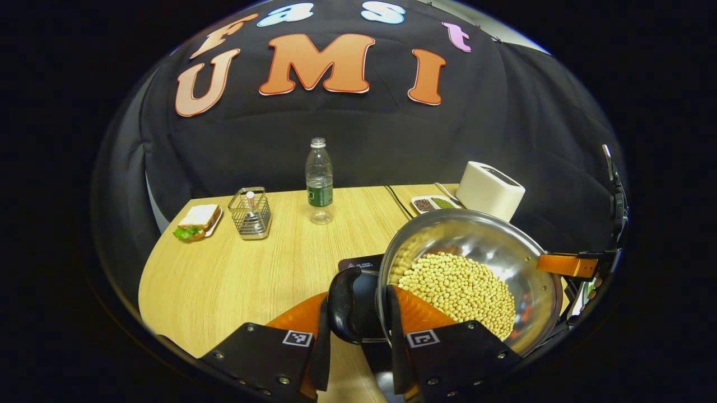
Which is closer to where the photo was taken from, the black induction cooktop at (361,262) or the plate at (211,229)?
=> the black induction cooktop
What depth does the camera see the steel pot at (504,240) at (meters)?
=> 0.209 m
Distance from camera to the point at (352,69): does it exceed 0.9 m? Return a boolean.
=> false
